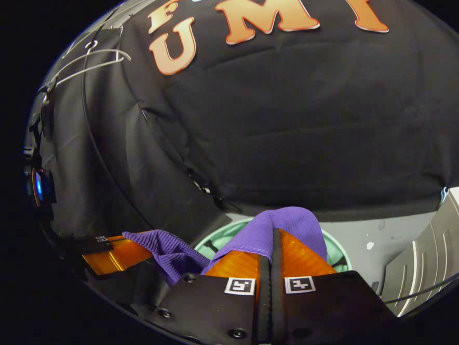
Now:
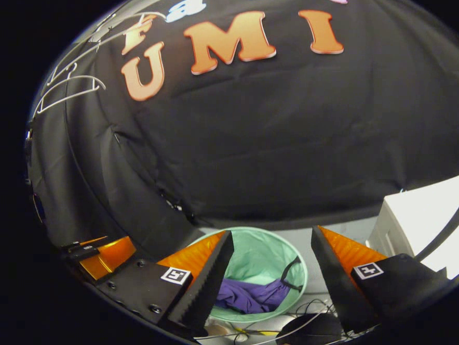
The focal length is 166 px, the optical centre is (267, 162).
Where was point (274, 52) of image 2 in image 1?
[317, 24]
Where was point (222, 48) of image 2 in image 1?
[259, 19]
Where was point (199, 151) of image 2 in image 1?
[234, 127]
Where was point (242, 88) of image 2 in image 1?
[284, 58]
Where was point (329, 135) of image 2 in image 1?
[380, 116]
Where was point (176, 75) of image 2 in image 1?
[209, 46]
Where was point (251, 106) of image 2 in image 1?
[295, 78]
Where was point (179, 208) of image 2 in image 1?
[208, 190]
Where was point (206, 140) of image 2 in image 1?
[242, 114]
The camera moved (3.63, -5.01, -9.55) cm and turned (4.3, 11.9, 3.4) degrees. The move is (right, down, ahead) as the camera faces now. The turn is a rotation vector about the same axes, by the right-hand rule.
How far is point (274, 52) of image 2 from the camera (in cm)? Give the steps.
Same point in image 1: (317, 24)
Lens distortion: too large to triangulate
Depth by eye ≈ 57.3 cm
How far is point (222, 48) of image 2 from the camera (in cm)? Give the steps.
Same point in image 1: (259, 19)
Lens distortion: too large to triangulate
Depth by eye ≈ 54.1 cm
